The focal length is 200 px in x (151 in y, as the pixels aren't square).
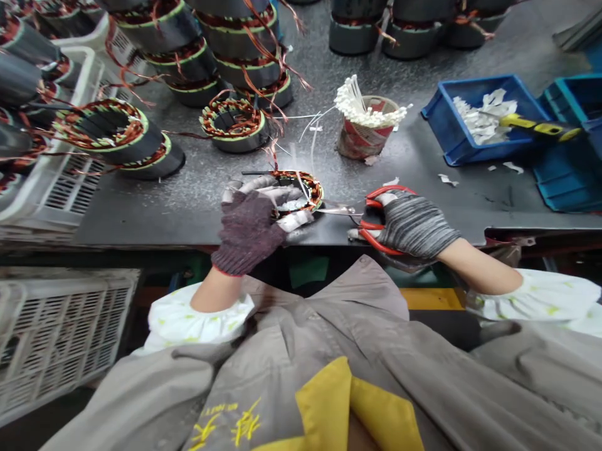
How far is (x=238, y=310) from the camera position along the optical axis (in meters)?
0.278

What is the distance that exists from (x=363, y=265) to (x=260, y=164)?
40.9cm

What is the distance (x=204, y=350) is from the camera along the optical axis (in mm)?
223

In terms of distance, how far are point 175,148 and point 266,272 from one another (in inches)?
23.58

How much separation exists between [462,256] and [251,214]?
0.274 meters

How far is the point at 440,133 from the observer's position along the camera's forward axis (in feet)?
1.264

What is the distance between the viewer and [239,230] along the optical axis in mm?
230

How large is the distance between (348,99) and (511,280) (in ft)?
1.254

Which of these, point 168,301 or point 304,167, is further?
point 304,167

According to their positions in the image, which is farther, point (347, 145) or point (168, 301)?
point (347, 145)

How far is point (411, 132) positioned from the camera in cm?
41.2

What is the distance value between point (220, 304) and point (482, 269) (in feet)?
1.123

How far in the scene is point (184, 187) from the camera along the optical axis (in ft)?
1.270

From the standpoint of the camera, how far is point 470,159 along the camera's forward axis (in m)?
0.345

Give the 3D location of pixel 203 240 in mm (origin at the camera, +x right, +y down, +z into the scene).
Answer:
(-172, 34, 352)

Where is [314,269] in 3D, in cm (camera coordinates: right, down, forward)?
(5.1, 21.5, 72.7)

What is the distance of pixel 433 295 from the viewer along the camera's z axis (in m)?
0.967

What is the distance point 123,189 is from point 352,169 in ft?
1.475

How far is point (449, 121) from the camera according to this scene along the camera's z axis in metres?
0.353

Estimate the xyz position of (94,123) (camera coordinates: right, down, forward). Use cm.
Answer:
(-33.8, -22.1, 33.0)
